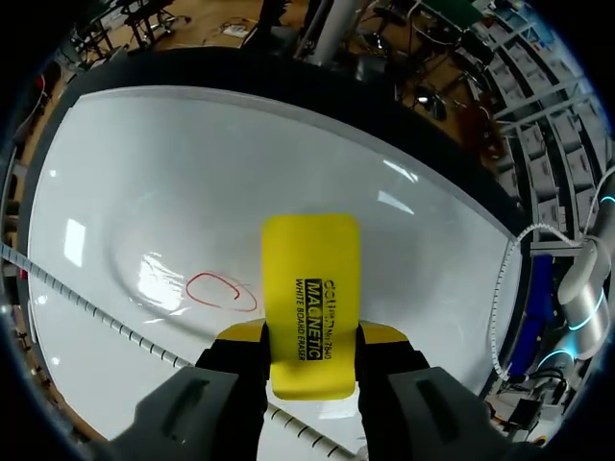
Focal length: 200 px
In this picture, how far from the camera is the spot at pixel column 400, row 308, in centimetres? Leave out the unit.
16.6
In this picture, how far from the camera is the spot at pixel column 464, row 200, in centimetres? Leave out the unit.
19.7
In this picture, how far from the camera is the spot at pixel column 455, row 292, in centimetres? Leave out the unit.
18.5
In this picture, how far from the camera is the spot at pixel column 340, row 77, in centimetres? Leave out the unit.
17.0
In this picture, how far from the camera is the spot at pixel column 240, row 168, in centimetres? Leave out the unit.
14.2
